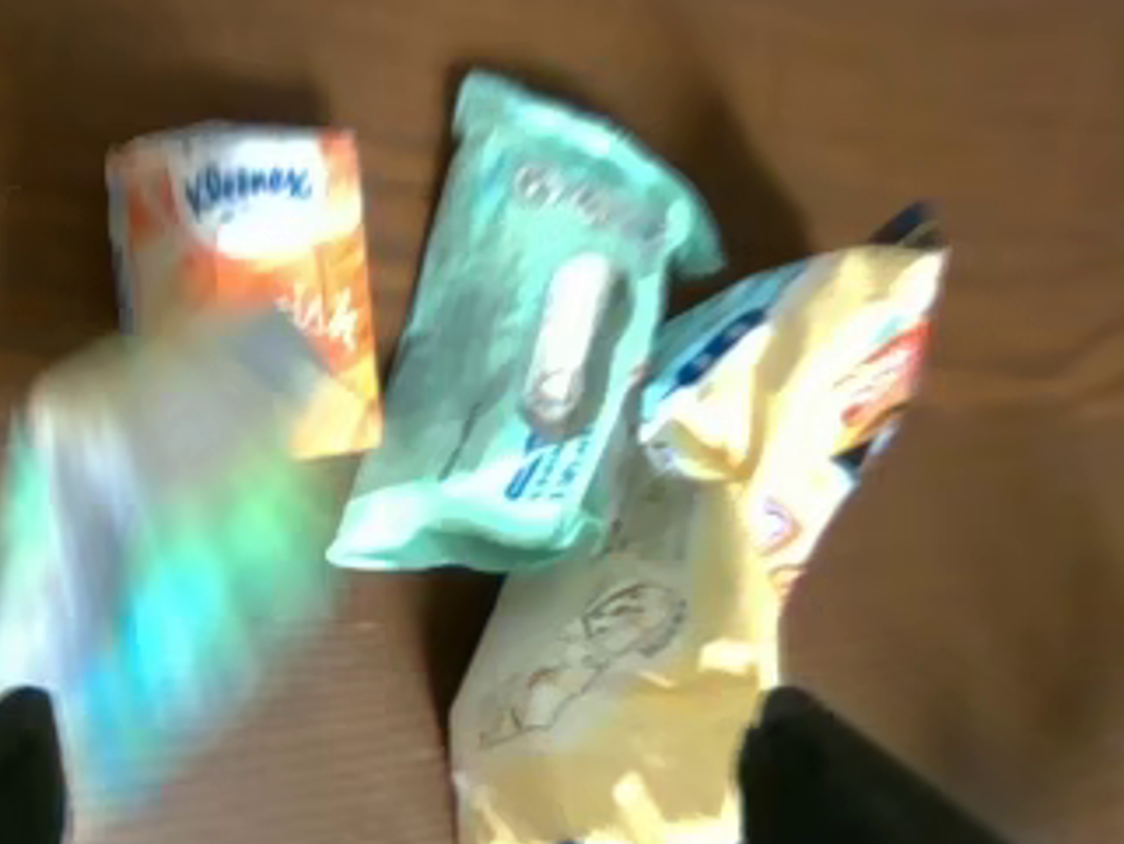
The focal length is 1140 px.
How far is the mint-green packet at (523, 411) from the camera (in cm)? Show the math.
True size ≈ 11.6 cm
Opposite edges: (479, 568), (604, 123)
Size in the image = √((604 - 479)² + (568 - 123)²) = 462 px
Distance from the camera = focal length × true size / size in the image = 1140 × 11.6 / 462 = 28.6 cm
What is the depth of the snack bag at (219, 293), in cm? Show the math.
True size ≈ 5.2 cm
Opposite edges: (123, 302), (364, 281)
Size in the image = √((364 - 123)² + (302 - 281)²) = 242 px
Distance from the camera = focal length × true size / size in the image = 1140 × 5.2 / 242 = 24.5 cm
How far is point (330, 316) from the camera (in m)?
0.252
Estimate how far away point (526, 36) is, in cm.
30.3
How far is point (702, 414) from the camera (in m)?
0.270
